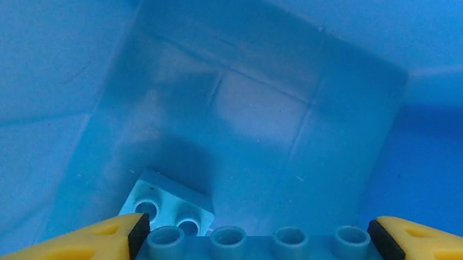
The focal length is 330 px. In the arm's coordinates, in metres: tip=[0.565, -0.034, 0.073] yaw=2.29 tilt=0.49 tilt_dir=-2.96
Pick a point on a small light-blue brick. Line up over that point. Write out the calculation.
Small light-blue brick: pixel (172, 206)
Spot straight below the gripper: (261, 233)
Offset right in the picture: about -0.025 m
Offset up in the picture: about -0.001 m
Picture right, in the arm's axes = (cos(yaw), sin(yaw)) = (cos(2.29), sin(2.29)) = (-0.659, 0.752)
Picture up, in the arm's axes = (-sin(yaw), cos(yaw)) = (-0.752, -0.659)
Move = offset right * picture right + offset up * picture up = -0.025 * (-0.659, 0.752) + (-0.001) * (-0.752, -0.659) = (0.017, -0.018) m
Target = tip + move = (0.565, -0.034) + (0.017, -0.018) = (0.582, -0.052) m
Distance to move = sqrt(0.017^2 + (-0.018)^2) = 0.025 m
Lined up before the move (within 0.02 m)? 0.025 >= 0.02, so no
